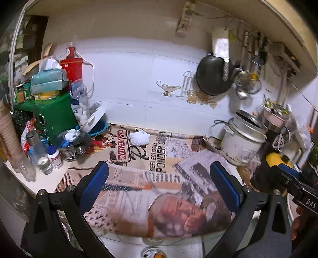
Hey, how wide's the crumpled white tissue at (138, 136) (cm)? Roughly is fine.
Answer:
About 11 cm.
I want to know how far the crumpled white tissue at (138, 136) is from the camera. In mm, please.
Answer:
The crumpled white tissue at (138, 136) sits about 607 mm away.
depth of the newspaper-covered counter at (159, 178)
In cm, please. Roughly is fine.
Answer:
46 cm from the camera.
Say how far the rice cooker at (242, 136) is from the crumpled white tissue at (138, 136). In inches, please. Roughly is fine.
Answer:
I get 21 in.
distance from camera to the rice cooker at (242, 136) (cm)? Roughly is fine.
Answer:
Approximately 51 cm.
